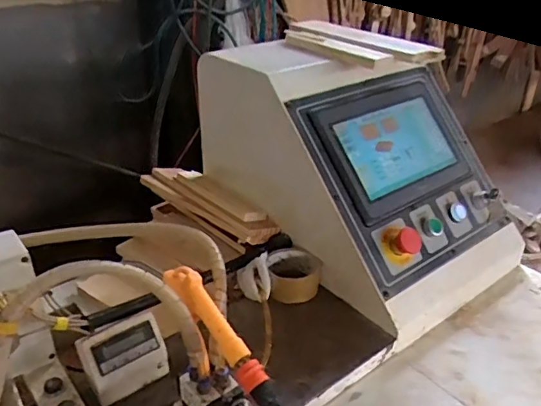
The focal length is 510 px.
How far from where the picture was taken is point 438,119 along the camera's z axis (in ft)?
2.79

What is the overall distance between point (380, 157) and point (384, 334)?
0.890ft

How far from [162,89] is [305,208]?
819 millimetres

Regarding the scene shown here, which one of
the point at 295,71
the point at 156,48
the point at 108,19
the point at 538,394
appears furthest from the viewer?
the point at 108,19

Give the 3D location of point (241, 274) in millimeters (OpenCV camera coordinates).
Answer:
(-44, 110, 781)

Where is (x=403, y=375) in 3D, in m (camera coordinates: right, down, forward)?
(0.177, 0.229, 0.678)

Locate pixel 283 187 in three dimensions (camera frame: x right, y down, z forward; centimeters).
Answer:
(2.1, -2.4, 81.6)

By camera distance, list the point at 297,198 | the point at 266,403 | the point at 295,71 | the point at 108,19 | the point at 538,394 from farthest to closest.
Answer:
the point at 108,19, the point at 295,71, the point at 297,198, the point at 538,394, the point at 266,403

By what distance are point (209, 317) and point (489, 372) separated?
0.41m

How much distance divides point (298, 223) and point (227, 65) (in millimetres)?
268

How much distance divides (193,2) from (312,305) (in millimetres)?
897

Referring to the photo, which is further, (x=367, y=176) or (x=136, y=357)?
(x=367, y=176)

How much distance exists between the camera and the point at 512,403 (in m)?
0.65

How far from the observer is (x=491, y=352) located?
72.9 cm

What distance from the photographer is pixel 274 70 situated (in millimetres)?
1010

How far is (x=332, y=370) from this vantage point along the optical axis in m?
0.67

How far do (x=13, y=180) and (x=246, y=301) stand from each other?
115.3cm

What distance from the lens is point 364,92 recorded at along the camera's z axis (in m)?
0.95

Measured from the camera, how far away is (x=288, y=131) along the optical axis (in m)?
0.72

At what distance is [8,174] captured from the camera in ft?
5.13

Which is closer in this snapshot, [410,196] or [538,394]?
[538,394]

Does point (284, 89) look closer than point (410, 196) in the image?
No

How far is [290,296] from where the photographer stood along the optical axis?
0.76 meters
